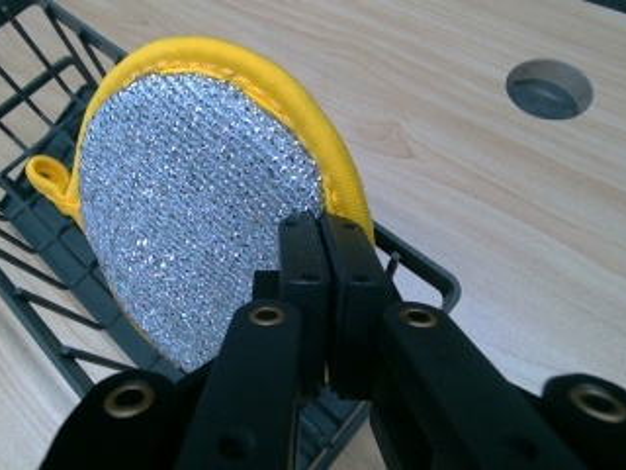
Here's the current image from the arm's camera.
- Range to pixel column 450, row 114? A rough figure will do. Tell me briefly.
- 269 millimeters from the camera.
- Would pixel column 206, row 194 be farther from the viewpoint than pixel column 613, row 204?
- No.
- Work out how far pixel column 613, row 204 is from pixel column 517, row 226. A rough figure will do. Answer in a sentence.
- They're about 53 millimeters apart.
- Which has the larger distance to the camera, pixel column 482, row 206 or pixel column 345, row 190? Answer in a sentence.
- Pixel column 482, row 206 is farther.
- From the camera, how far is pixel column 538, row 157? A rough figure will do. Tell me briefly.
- About 254 millimeters from the camera.
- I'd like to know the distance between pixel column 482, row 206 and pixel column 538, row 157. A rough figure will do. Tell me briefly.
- Approximately 48 millimeters.
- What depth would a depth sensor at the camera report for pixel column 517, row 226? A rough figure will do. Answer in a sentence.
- That's 237 millimeters.
